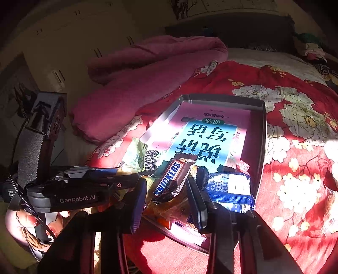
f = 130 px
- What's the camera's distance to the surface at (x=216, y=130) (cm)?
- 24.2 centimetres
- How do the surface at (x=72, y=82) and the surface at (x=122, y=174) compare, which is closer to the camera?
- the surface at (x=122, y=174)
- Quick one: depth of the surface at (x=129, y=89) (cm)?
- 38.9 centimetres
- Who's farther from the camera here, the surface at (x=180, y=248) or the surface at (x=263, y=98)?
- the surface at (x=263, y=98)
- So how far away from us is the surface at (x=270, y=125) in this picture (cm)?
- 19.9 centimetres
